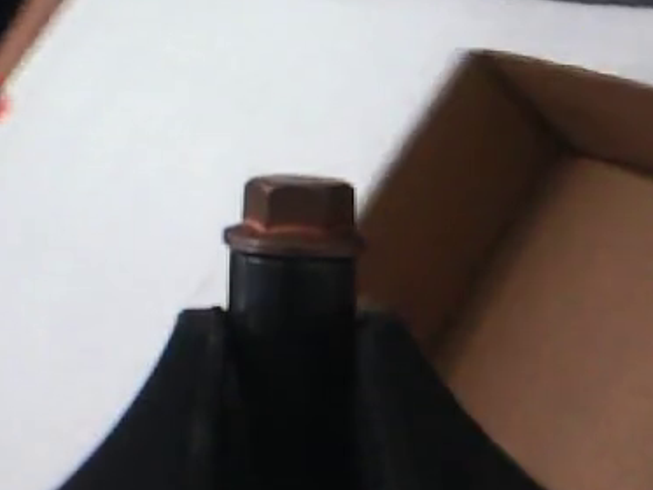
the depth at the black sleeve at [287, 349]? Looking through the camera, the black sleeve at [287, 349] is about 0.107 m away.
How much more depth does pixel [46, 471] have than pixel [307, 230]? Along the depth axis, pixel [46, 471] lies beyond pixel [307, 230] by 0.259 m.
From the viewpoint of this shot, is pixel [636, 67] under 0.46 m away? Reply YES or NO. YES
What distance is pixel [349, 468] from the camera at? Relative to the camera, pixel [349, 468] sits at a depth of 0.112 m.
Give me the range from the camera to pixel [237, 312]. By my estimate, pixel [237, 312] is 0.110 m from the camera.
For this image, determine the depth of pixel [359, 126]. From the viewpoint of this photo, pixel [359, 126] is 0.351 m away.
